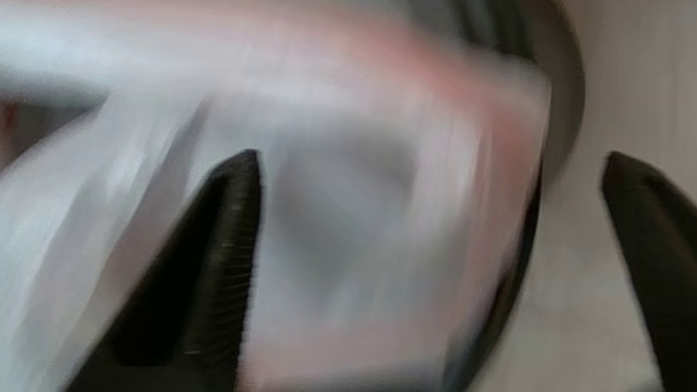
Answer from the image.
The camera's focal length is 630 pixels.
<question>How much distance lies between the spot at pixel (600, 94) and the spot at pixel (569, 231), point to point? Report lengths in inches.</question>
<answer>3.3</answer>
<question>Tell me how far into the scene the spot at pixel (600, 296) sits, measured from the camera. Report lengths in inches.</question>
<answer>14.7</answer>
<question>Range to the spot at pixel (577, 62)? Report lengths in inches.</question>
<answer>13.5</answer>
